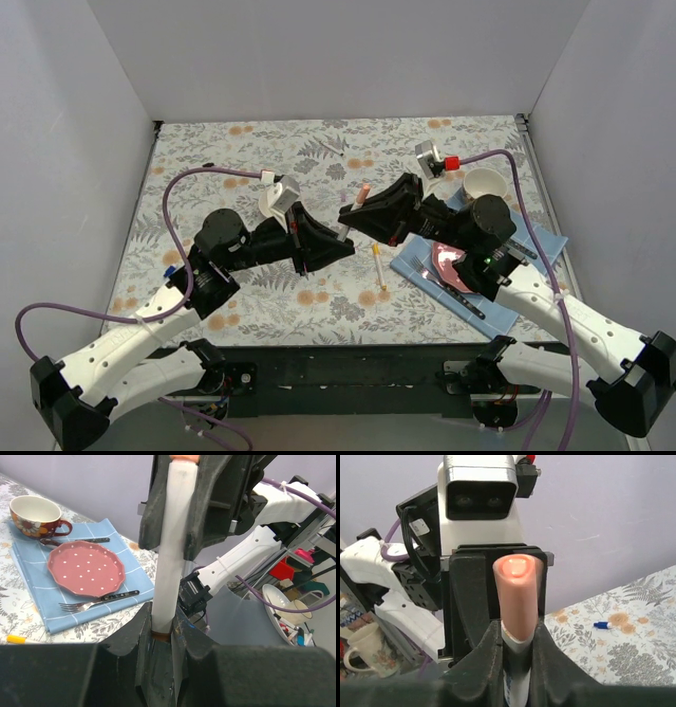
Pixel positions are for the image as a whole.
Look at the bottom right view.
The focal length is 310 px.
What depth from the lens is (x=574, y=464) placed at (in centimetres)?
67.7

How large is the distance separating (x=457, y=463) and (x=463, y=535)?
47 mm

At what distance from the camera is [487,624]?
0.184 meters

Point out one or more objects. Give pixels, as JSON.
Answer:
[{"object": "cap", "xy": [518, 594]}]

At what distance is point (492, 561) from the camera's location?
7.88 inches

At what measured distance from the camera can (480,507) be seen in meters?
0.202

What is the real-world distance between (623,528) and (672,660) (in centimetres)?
34.9

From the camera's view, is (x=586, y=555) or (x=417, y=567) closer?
(x=417, y=567)

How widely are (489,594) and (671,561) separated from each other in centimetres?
75.8

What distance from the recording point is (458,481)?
175 mm

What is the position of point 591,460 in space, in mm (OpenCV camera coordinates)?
(186, -266, 674)

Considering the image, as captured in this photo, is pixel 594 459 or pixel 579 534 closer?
pixel 594 459

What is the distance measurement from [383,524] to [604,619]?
0.555 metres

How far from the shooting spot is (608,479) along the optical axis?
0.695 m

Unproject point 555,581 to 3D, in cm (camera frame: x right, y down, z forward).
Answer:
(12.6, 0.1, 80.9)

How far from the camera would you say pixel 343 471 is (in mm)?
654

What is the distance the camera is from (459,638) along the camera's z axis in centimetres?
20.7

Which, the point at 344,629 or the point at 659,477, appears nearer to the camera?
the point at 659,477
